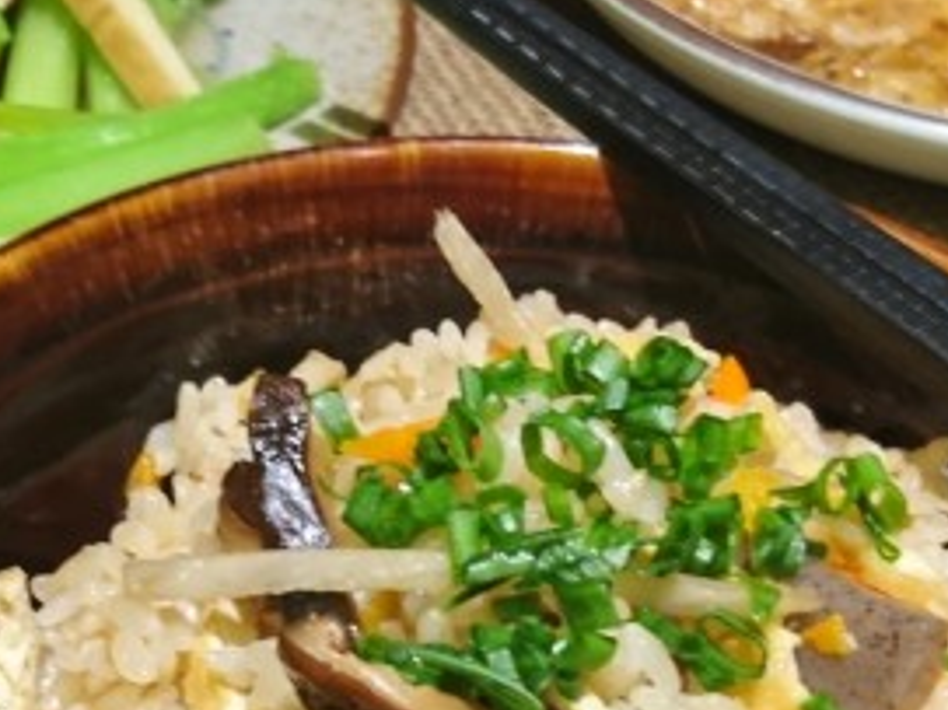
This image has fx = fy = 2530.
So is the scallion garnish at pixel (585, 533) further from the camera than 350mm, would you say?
no

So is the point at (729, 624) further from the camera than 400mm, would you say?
no

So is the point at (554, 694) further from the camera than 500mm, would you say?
no

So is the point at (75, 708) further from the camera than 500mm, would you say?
no

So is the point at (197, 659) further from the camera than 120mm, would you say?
yes

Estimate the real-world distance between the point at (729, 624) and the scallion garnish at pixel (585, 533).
About 0.013m, straight-line.

